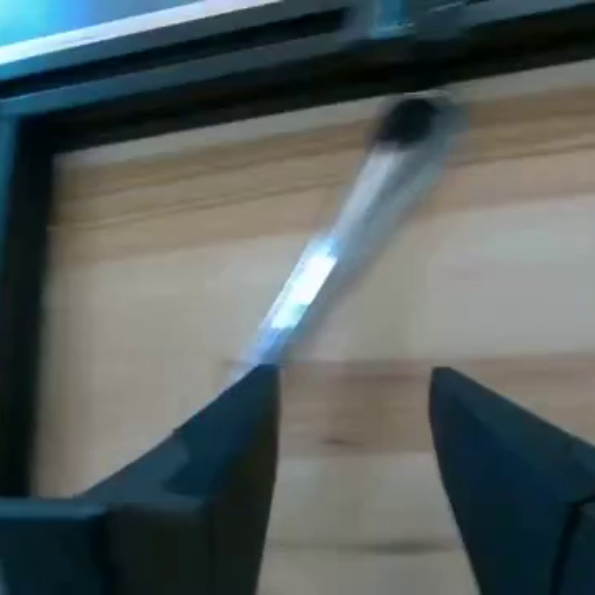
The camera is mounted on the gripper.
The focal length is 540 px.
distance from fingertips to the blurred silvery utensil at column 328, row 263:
0.05 m.
